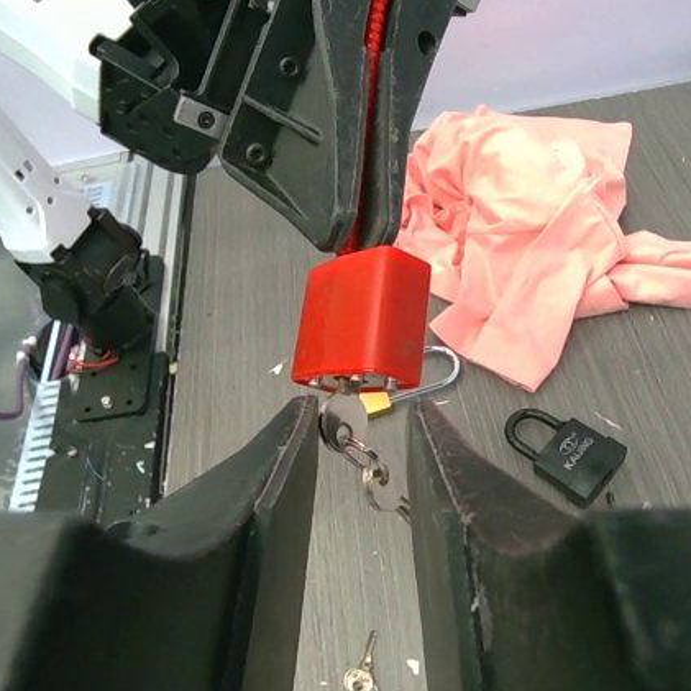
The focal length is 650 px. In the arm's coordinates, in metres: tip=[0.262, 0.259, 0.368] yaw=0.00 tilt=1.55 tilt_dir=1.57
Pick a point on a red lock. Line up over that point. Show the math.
Red lock: pixel (363, 327)
Spot straight below the gripper: (360, 411)
Error right in the image: about 0.003 m
Error up in the image: about 0.011 m
Image right, in the arm's axes = (cos(yaw), sin(yaw)) = (cos(0.00), sin(0.00)) = (1.000, 0.000)
Image up, in the arm's axes = (-sin(yaw), cos(yaw)) = (0.000, 1.000)
Move = error right * image right + error up * image up = 0.003 * (1.000, 0.000) + 0.011 * (0.000, 1.000) = (0.003, 0.011) m
Target = tip + move = (0.262, 0.259) + (0.003, 0.011) = (0.265, 0.270) m
Distance to move = sqrt(0.003^2 + 0.011^2) = 0.011 m
Lined up already (within 0.02 m)? 0.011 < 0.02, so yes
